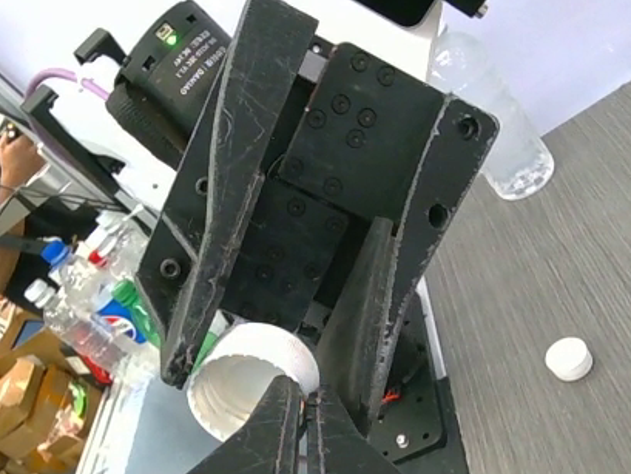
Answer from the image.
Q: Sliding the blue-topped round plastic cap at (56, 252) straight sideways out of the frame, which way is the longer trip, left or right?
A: right
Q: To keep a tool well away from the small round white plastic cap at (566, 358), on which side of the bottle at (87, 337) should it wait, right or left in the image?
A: left
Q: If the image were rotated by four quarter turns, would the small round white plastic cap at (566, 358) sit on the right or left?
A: right
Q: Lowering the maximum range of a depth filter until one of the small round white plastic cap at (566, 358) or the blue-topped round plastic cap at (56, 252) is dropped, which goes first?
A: the blue-topped round plastic cap
